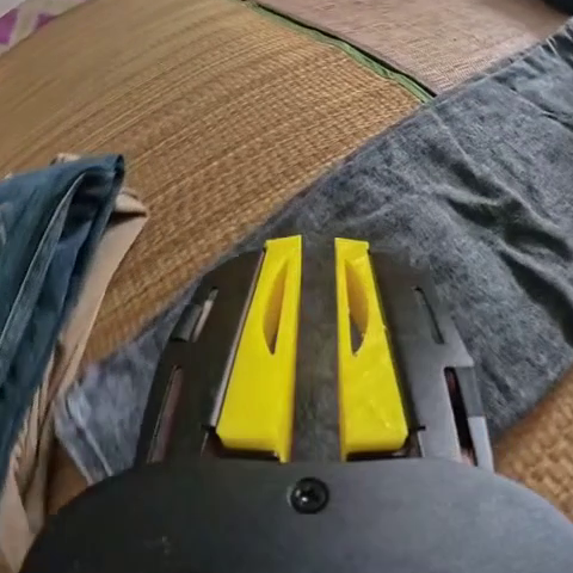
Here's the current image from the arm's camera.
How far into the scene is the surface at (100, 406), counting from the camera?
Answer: 0.302 m.
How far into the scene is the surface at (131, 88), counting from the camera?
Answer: 0.584 m.
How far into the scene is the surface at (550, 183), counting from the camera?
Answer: 0.321 m.
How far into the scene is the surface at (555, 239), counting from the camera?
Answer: 0.290 m.
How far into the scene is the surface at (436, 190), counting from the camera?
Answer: 0.334 m.
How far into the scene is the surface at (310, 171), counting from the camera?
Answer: 0.385 m.
